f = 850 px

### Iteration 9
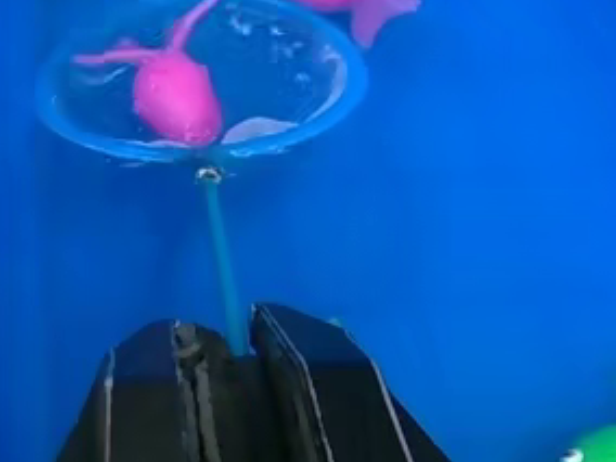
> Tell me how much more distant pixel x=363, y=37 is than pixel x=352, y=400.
14.7 centimeters.
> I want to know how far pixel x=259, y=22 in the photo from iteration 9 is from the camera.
20.0 centimeters.

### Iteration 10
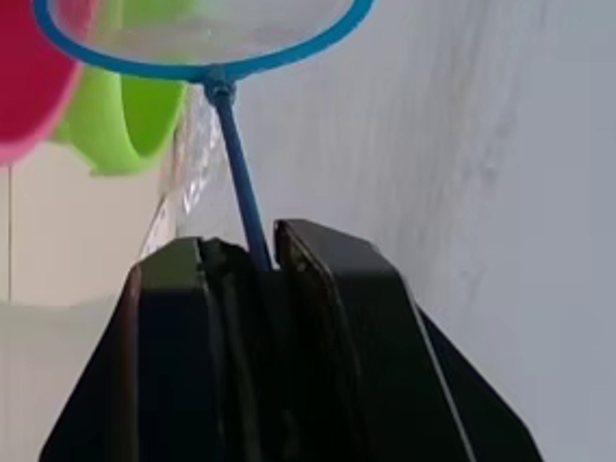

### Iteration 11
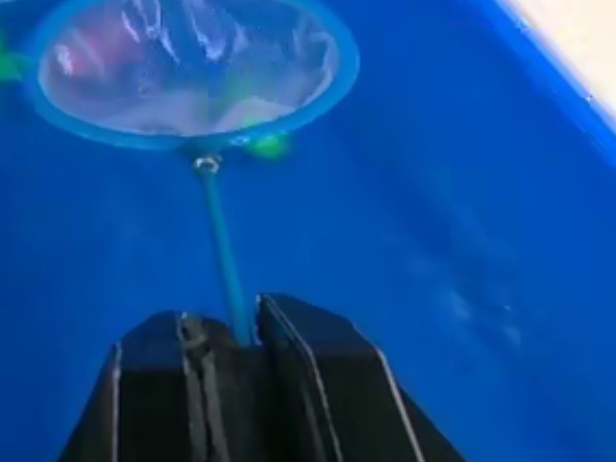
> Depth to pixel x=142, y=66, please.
20.0 centimeters.
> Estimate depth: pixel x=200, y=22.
20.8 centimeters.
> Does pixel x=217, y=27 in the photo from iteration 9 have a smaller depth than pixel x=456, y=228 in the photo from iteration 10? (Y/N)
Y.

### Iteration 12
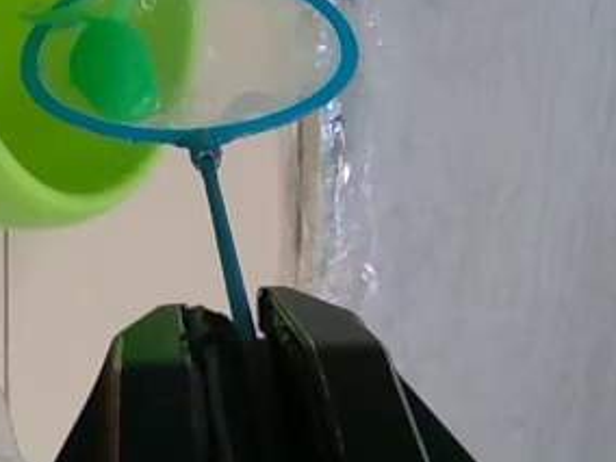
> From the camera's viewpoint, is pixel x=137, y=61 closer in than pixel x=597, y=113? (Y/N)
Y.
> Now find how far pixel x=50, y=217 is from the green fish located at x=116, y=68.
4.0 centimeters.
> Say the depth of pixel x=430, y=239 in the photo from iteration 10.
74.9 centimeters.
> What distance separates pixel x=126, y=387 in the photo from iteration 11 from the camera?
6.9 centimeters.

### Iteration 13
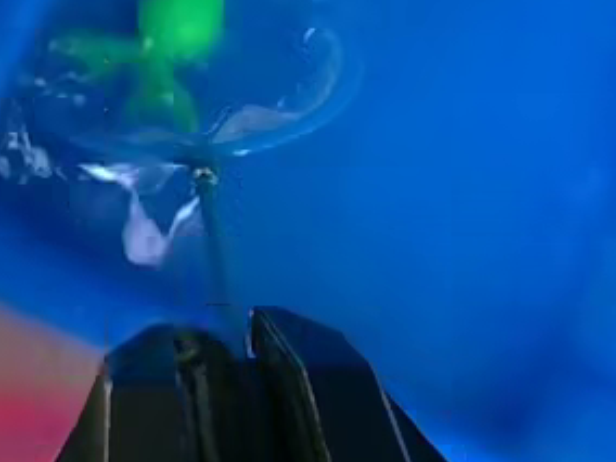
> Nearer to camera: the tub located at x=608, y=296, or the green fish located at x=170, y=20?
The green fish.
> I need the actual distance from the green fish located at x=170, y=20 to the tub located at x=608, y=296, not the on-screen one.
13.3 centimeters.
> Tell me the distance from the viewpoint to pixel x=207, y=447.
6.6 centimeters.
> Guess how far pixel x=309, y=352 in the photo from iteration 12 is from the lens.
7.3 centimeters.
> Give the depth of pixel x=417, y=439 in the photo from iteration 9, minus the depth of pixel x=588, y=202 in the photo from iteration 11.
-15.9 centimeters.

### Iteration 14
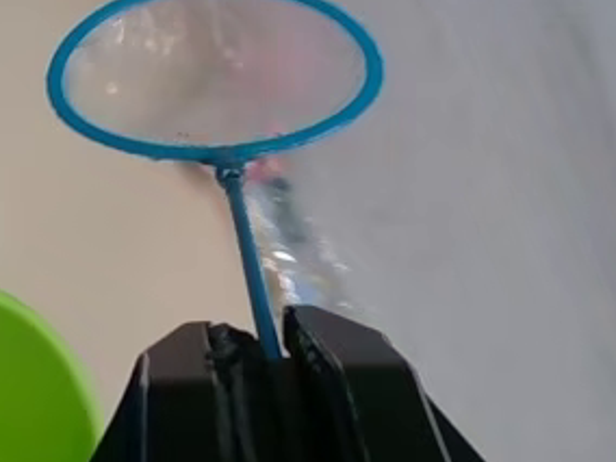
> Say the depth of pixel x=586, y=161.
60.8 centimeters.
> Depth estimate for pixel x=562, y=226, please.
61.6 centimeters.
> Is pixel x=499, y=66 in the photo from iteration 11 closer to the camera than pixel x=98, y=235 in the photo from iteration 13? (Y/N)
N.
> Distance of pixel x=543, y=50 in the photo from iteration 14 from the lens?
61.5 centimeters.
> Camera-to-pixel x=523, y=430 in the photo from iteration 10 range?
6.8 centimeters.
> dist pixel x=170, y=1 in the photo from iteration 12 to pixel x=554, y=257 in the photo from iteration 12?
49.2 centimeters.
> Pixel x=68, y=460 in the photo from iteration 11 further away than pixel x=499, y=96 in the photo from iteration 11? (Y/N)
N.
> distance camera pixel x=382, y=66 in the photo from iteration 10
72.3 centimeters.
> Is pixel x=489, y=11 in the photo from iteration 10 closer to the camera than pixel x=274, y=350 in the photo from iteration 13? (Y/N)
N.
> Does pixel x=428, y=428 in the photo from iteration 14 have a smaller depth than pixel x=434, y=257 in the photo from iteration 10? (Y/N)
Y.
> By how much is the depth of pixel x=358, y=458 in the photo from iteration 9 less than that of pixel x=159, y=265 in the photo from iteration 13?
11.7 centimeters.
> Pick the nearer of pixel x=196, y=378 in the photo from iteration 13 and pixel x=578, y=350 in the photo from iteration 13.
Pixel x=196, y=378 in the photo from iteration 13.
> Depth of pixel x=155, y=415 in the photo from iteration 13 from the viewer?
6.7 centimeters.
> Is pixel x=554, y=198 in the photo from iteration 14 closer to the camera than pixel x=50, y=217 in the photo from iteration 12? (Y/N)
N.
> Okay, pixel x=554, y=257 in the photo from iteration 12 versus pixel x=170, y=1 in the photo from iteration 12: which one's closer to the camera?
Pixel x=170, y=1 in the photo from iteration 12.
